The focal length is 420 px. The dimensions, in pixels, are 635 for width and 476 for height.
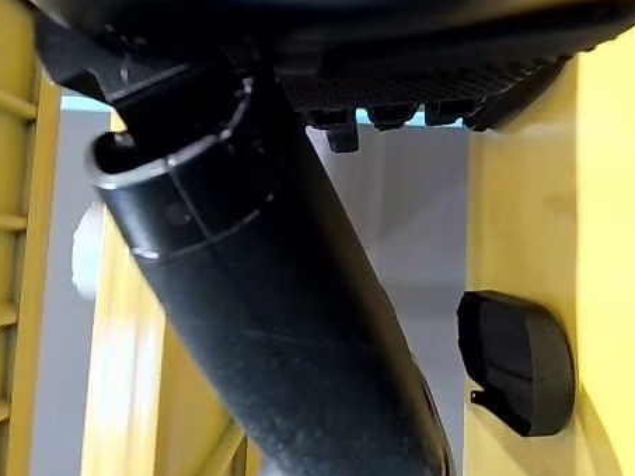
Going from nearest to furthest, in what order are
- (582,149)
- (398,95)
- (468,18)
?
(468,18)
(398,95)
(582,149)

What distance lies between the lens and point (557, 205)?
41.4cm

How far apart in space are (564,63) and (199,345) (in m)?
0.467

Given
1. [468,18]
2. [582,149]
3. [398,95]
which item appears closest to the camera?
[468,18]

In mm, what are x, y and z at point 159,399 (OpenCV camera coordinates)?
(-107, 110, 301)

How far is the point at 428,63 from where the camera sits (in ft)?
0.194

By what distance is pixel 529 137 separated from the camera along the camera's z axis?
48.2 cm

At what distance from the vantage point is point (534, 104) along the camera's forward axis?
468 millimetres

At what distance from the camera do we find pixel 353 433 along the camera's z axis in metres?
0.075

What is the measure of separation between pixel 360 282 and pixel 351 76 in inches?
1.28

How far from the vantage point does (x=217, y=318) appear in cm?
6.4

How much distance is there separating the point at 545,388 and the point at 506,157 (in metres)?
0.296

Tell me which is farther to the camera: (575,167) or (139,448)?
(575,167)

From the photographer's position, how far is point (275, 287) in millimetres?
62

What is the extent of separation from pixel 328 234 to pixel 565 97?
0.441 meters

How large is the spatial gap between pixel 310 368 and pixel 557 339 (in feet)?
1.321

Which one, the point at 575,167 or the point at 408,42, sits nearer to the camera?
the point at 408,42

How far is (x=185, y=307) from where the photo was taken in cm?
6.4

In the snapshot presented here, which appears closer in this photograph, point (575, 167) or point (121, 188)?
point (121, 188)

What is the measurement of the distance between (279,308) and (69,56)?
4.3 centimetres

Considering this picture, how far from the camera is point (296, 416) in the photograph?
0.240ft

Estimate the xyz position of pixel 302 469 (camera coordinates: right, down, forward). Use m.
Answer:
(-0.003, 0.043, 0.081)

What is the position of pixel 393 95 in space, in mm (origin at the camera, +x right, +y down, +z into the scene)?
(15, -27, 79)
